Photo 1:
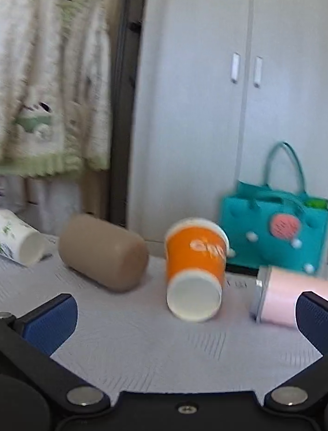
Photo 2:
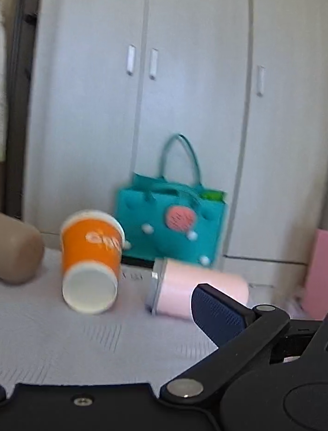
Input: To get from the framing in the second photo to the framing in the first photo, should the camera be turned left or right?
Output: Left
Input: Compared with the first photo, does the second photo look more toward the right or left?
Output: Right
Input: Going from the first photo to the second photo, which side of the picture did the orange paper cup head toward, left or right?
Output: Left
